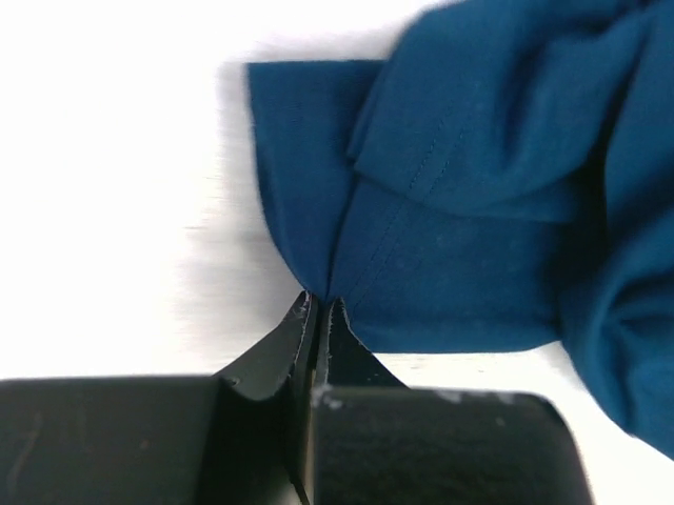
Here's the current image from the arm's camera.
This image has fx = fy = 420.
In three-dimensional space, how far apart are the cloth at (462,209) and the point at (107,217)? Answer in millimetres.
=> 122 mm.
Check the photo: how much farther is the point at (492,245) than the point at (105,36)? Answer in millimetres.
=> 52 mm.
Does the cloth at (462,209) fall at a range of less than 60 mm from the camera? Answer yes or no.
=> No.
